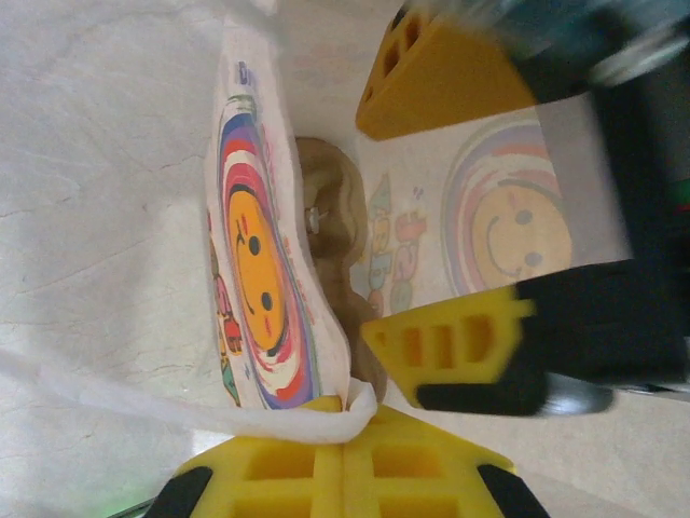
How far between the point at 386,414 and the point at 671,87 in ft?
0.24

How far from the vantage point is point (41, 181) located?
0.945 ft

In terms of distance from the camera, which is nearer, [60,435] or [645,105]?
[645,105]

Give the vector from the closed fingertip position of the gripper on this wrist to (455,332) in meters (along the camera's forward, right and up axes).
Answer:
(0.004, 0.026, 0.019)

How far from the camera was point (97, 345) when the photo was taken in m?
0.29

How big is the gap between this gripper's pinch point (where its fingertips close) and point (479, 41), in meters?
0.11

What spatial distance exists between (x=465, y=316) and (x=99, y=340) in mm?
278

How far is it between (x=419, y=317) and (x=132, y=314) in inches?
10.04

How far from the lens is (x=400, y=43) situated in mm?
136

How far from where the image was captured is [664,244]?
6.5 cm

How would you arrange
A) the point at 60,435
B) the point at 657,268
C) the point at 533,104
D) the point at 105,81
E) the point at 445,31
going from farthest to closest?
the point at 105,81 → the point at 60,435 → the point at 533,104 → the point at 445,31 → the point at 657,268

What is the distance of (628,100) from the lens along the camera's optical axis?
0.07 m

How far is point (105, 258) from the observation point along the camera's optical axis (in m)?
0.30

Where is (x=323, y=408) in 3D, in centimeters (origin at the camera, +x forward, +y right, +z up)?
(8.4, -0.3, -2.9)

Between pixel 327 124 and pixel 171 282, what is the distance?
173mm

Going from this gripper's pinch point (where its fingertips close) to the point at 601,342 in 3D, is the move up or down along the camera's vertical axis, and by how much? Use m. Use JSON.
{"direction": "up", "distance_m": 0.022}

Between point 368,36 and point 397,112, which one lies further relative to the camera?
point 368,36

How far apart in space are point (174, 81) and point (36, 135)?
104 millimetres

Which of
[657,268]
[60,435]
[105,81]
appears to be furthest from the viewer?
[105,81]

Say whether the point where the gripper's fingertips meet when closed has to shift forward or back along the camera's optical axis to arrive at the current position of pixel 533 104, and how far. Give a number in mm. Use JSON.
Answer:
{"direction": "forward", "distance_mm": 51}

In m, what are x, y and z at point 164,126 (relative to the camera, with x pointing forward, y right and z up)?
(0.322, -0.133, 0.102)

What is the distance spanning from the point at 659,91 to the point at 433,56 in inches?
2.77

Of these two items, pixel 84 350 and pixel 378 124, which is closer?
pixel 378 124

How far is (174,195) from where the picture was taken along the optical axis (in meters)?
0.32

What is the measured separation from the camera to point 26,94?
291mm

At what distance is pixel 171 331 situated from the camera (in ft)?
1.01

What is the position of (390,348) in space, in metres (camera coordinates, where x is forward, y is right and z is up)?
(0.118, 0.014, -0.024)
